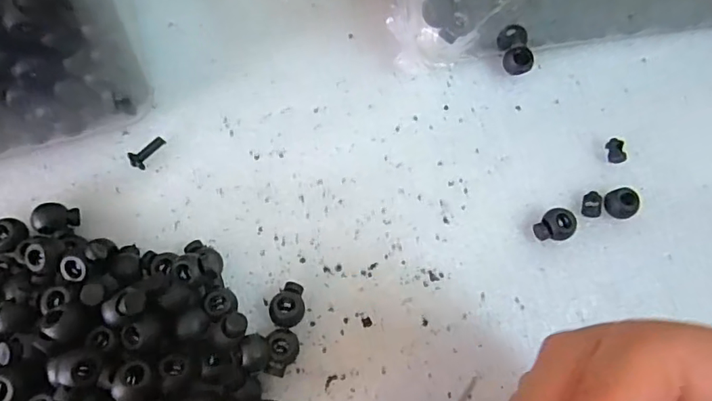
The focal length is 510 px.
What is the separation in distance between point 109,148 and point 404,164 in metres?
0.149

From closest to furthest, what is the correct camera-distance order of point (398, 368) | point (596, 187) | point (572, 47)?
point (398, 368), point (596, 187), point (572, 47)

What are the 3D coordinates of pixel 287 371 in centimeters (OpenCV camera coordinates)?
(-3.0, 7.5, 22.6)

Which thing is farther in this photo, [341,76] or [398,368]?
[341,76]

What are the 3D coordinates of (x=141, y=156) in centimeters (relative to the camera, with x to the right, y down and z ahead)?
(-10.7, -2.2, 25.5)

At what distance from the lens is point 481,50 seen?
0.278 meters

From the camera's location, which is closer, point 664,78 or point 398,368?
point 398,368

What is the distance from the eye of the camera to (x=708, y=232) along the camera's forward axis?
10.23 inches

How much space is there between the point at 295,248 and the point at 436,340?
3.08 inches

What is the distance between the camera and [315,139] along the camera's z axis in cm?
26.7

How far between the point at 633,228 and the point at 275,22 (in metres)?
0.220

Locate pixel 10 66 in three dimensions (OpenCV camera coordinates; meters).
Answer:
(-0.133, -0.052, 0.198)

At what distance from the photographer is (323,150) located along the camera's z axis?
26.5cm

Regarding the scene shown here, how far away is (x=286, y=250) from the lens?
24.5cm

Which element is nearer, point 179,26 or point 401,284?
point 401,284

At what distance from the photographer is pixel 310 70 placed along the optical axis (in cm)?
28.1

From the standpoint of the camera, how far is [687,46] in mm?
298

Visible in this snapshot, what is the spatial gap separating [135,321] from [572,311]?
19.5 cm

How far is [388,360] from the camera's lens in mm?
230

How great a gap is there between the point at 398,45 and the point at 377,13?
2.5 cm

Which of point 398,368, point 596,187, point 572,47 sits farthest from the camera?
point 572,47

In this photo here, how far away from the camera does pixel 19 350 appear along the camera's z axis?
0.197 meters

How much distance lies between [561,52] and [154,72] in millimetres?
225
